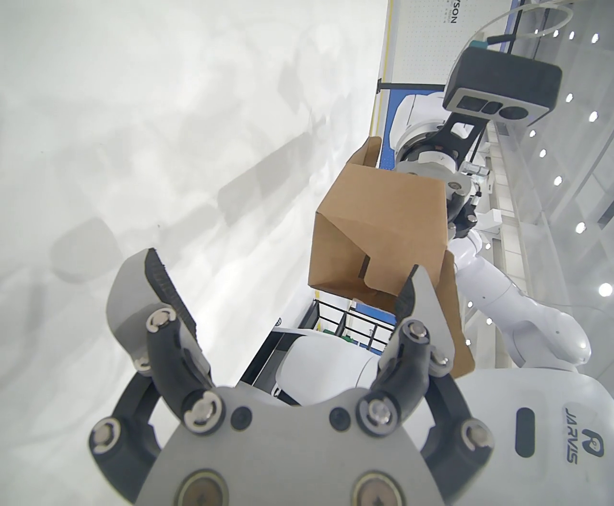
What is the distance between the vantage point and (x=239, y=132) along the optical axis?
19.3cm

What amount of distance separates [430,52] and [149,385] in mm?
3085

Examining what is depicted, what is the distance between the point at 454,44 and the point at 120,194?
3.021 metres

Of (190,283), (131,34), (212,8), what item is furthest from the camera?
(190,283)

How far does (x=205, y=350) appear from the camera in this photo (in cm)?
24.5

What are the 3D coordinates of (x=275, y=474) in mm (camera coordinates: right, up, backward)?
(-4, -46, -46)

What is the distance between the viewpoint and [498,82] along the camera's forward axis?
0.448 ft

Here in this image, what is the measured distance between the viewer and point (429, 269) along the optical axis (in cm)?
13.4

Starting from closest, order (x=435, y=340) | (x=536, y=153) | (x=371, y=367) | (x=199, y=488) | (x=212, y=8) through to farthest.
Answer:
1. (x=199, y=488)
2. (x=435, y=340)
3. (x=212, y=8)
4. (x=371, y=367)
5. (x=536, y=153)

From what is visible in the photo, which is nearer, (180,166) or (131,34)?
(131,34)

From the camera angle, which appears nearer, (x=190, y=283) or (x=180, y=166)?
(x=180, y=166)

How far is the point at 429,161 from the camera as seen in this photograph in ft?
0.720

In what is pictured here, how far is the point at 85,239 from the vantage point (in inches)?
4.58

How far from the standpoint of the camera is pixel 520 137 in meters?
4.912

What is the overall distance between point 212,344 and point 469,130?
1.154 feet

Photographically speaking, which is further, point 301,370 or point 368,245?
point 301,370

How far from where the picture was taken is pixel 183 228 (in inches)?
6.77

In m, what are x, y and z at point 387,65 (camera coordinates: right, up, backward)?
(0.973, 1.981, -2.269)

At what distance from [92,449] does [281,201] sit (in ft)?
0.899

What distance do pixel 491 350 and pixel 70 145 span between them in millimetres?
5188

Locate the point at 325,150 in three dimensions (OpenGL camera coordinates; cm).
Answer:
(5.3, 17.4, -37.1)

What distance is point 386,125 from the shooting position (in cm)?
260.8

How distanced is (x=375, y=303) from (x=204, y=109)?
0.624ft
